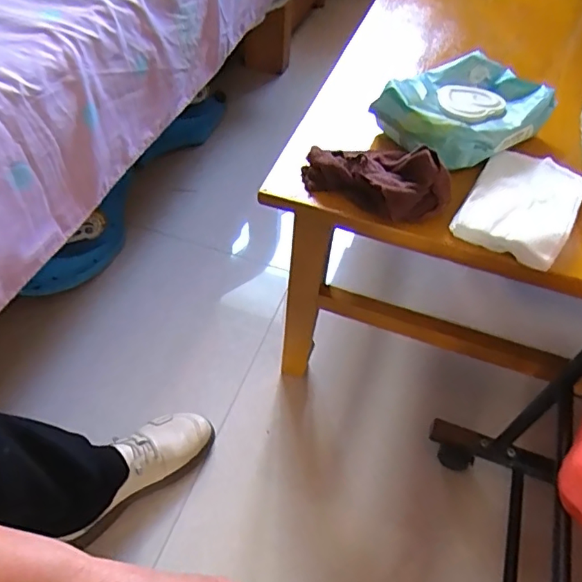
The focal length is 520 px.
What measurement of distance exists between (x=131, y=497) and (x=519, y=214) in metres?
0.615

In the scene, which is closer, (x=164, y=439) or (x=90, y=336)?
(x=164, y=439)

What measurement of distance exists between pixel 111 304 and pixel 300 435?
408mm

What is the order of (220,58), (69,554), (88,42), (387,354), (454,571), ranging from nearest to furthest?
(69,554) < (454,571) < (88,42) < (387,354) < (220,58)

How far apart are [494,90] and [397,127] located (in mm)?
142

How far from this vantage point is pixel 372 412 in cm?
83.9

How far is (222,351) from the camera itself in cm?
89.5

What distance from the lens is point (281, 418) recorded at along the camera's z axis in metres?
0.829

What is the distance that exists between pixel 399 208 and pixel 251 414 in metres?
0.455

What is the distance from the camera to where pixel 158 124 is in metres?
0.902

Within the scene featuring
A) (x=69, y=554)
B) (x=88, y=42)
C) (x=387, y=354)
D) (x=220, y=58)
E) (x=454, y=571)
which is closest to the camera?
(x=69, y=554)

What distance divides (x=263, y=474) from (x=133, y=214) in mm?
586

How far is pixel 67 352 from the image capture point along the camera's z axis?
0.859 metres

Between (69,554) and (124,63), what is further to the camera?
(124,63)

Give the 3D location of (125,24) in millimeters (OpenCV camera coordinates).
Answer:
(-253, -407, 791)

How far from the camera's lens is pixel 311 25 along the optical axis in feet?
5.209

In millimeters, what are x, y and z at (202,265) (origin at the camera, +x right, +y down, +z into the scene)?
(-174, -50, 1022)

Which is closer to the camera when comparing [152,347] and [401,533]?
[401,533]

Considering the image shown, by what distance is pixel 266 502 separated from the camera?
76.0 cm

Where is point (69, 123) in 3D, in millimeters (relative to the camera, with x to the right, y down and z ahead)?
(-307, -233, 718)

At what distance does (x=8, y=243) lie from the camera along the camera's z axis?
636mm

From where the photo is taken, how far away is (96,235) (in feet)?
3.110

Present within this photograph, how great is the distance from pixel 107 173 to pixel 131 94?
133mm
